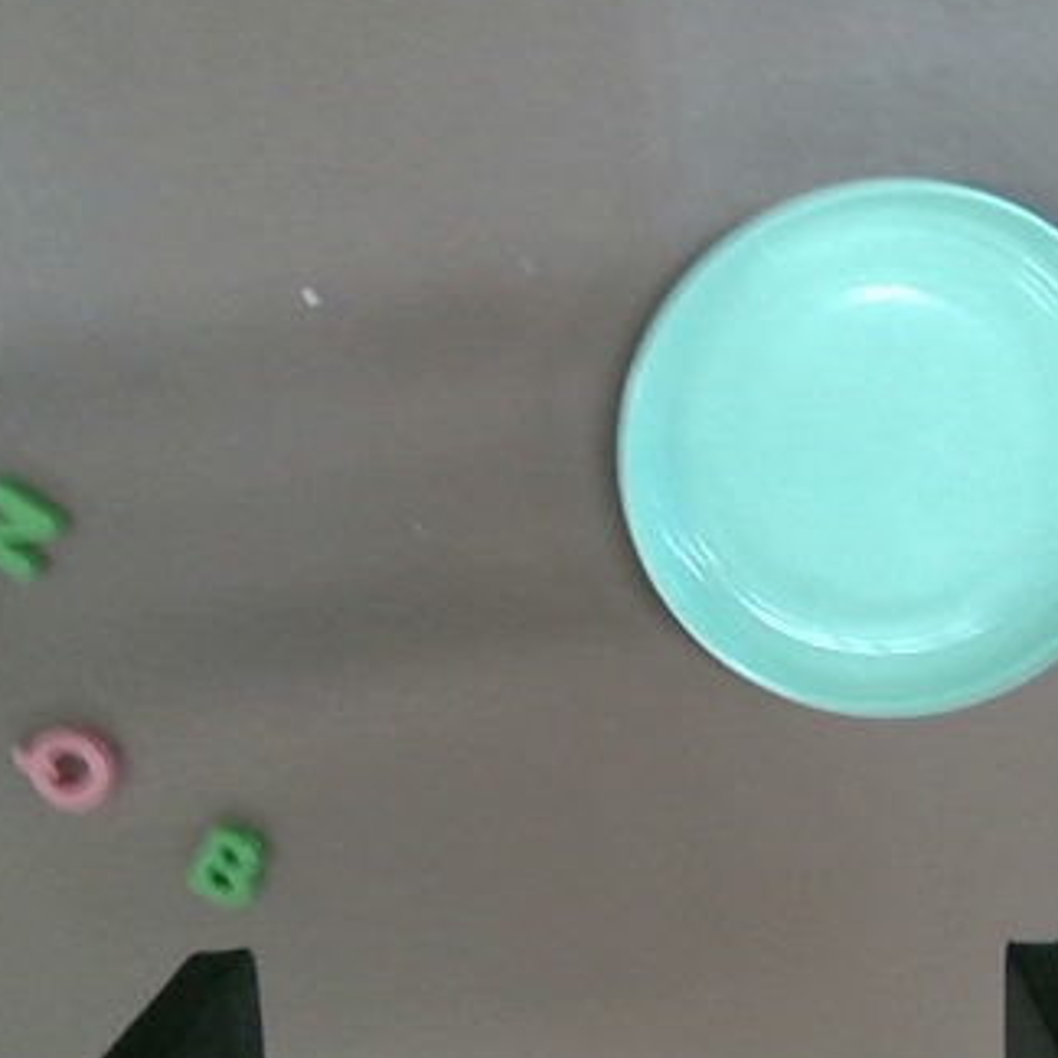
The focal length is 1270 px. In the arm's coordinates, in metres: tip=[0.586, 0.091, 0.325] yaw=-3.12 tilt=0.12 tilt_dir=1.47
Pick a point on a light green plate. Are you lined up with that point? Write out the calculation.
Light green plate: pixel (893, 403)
Going straight down, the gripper lands at: (690, 464)
Gap right in the image ≈ 0.075 m
Gap up in the image ≈ 0.021 m
Image right, in the arm's axes = (cos(yaw), sin(yaw)) = (cos(-3.12), sin(-3.12)) = (-1.000, -0.022)
Image up, in the arm's axes = (-sin(yaw), cos(yaw)) = (0.022, -1.000)
Move = gap right × image right + gap up × image up = 0.075 × (-1.000, -0.022) + 0.021 × (0.022, -1.000) = (-0.075, -0.023) m
Target = tip + move = (0.586, 0.091) + (-0.075, -0.023) = (0.511, 0.068) m
Distance to move = √((-0.075)² + (-0.023)²) = 0.078 m
Lined up (within 0.02 m)? 0.078 ≥ 0.02, so no
